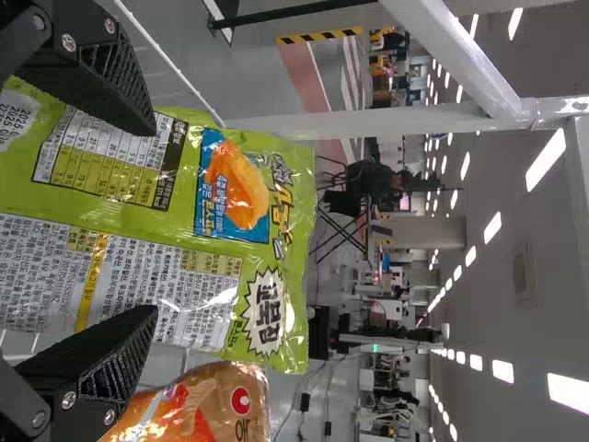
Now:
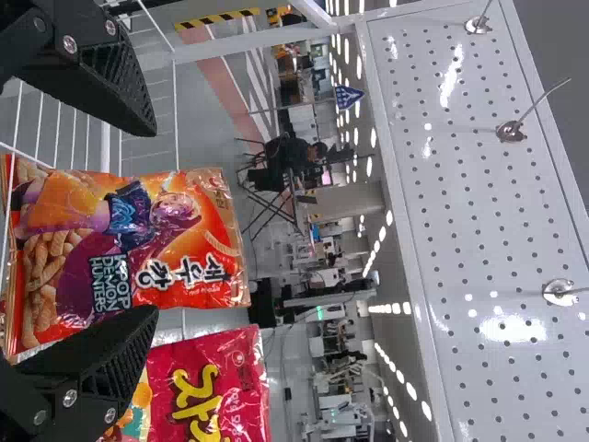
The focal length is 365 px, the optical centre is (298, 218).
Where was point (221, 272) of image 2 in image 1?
out of view
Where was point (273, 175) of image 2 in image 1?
[351, 198]
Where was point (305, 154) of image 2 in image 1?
[387, 182]
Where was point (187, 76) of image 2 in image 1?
[279, 88]
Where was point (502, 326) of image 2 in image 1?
out of view
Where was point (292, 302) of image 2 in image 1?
[348, 337]
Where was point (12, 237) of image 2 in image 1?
out of view
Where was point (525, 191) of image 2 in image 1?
out of view
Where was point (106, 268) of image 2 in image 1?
out of view
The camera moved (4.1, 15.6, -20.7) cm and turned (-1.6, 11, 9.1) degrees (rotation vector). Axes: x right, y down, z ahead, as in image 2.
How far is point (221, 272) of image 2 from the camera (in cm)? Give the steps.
Match in image 1: out of view, so can't triangulate
Depth by eye ~ 38.2 cm
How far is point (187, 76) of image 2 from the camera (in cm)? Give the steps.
Match in image 1: (279, 88)
Lens distortion: small
Without the rotation = (279, 88) rotated by (1.6, -11, -9.1) degrees = (184, 82)
Parallax in y = 82 - 76 = 6 px, too small to triangulate
Depth by eye ~ 367.1 cm
